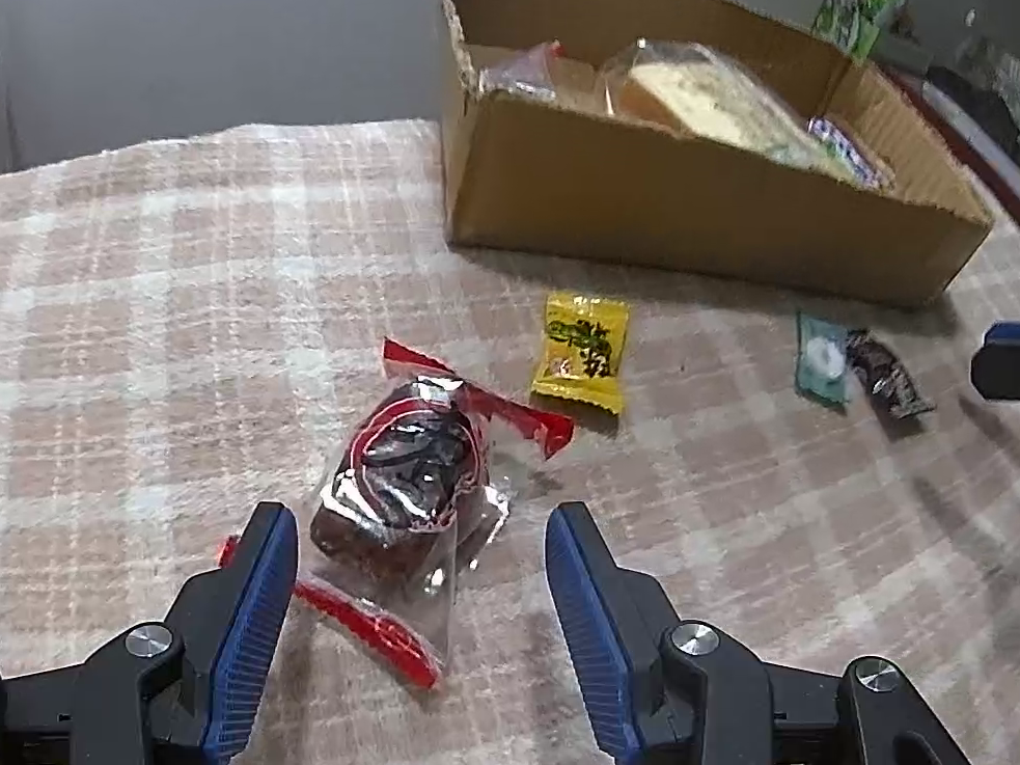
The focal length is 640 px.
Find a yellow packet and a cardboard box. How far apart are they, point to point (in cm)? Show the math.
Yellow packet: pixel (586, 330), depth ~ 19.8 cm
Cardboard box: pixel (580, 180), depth ~ 19.4 cm
Gap in the image plane ~ 4.8 cm
Depth gap = 19.8 - 19.4 = 0.4 cm
Straight-line distance = sqrt(gap in the image plane**2 + depth gap**2) = sqrt(4.8**2 + 0.4**2) = 4.8 cm
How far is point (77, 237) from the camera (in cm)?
20.2
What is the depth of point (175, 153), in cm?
23.1
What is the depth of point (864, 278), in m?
0.229
